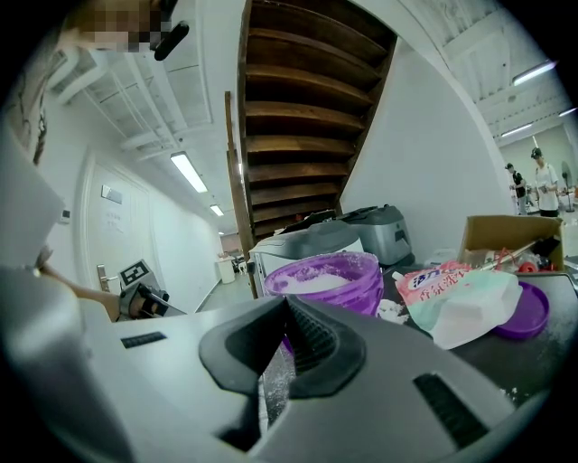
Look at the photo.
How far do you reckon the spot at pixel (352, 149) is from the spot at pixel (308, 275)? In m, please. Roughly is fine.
Roughly 1.6 m in a straight line.
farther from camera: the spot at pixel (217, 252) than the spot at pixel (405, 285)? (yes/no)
yes
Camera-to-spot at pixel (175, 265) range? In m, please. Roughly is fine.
Roughly 1.8 m.
